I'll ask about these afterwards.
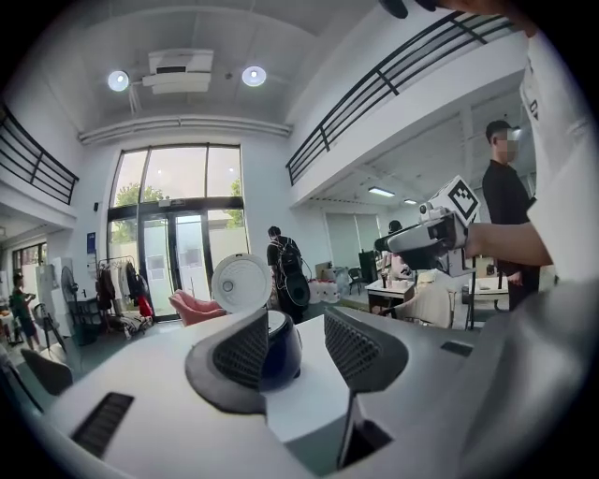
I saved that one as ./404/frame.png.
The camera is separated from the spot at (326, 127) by 7.8 feet.
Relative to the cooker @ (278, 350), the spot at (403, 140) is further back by 4.3 feet.
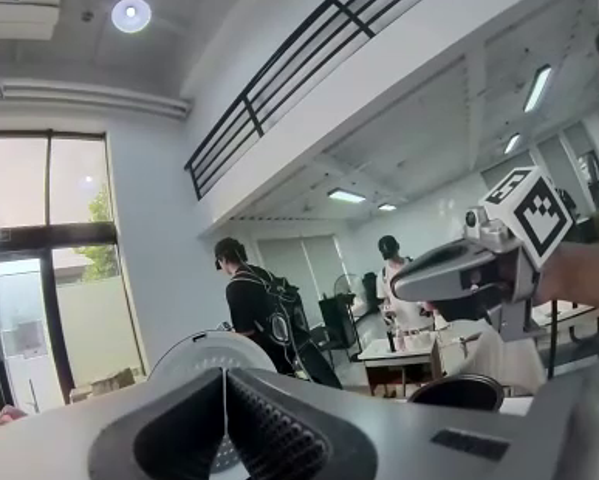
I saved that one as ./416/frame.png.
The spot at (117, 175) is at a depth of 8.7 feet.
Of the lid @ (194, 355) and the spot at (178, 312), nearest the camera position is the lid @ (194, 355).
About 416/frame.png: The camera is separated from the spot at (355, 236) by 22.7 feet.
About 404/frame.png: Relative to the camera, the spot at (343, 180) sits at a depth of 9.9 feet.
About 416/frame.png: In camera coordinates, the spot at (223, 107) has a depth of 10.3 feet.
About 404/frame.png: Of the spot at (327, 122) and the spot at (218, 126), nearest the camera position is the spot at (327, 122).
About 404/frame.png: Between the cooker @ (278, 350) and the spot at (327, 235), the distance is 13.3 feet.
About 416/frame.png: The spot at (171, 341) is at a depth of 8.0 feet.
